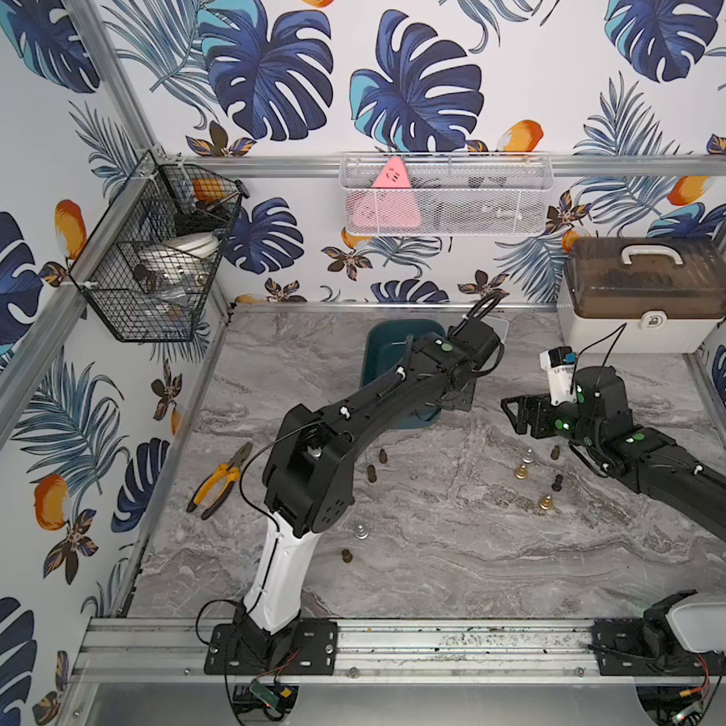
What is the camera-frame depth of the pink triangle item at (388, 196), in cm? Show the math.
Edges: (388, 161), (388, 230)
True size: about 12.6 cm
Apparent size = 230 - 161 = 69 px
Focal length: about 480 px
Distance = focal length * true size / apparent size = 480 * 12.6 / 69 = 87.7 cm
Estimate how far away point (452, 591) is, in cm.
81.9
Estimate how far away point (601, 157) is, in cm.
95.8
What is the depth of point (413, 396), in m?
0.62
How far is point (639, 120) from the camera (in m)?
0.90
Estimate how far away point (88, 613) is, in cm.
78.3
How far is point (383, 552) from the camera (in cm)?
86.1
